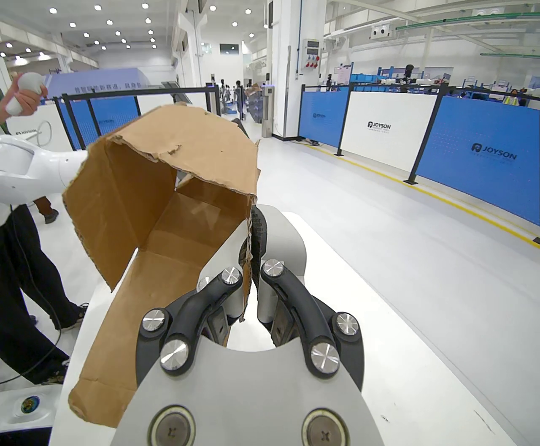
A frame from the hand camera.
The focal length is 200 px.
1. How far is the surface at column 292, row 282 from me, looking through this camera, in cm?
I'd say 8.2 cm.
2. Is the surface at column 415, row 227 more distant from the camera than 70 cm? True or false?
True
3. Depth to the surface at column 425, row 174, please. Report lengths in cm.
Its depth is about 240.3 cm.
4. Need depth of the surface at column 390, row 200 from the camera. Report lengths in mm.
Depth: 2178 mm.
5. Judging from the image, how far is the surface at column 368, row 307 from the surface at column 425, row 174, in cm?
My estimate is 275.4 cm.
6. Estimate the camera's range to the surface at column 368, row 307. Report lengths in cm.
I'd estimate 41.3 cm.
